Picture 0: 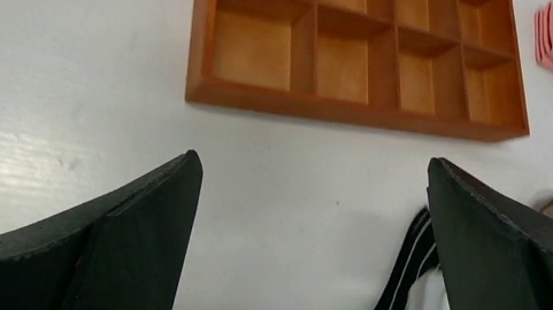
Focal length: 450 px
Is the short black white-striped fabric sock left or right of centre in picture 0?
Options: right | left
right
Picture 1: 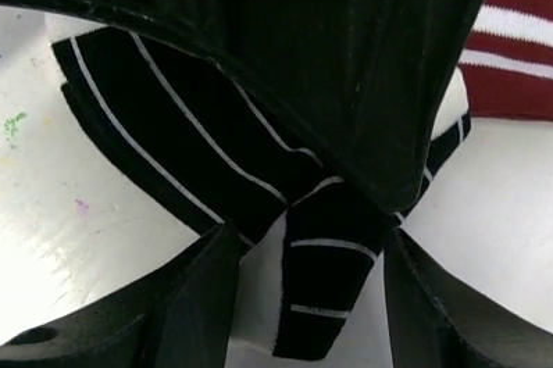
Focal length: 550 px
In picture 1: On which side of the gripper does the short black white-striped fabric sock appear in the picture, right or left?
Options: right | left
left
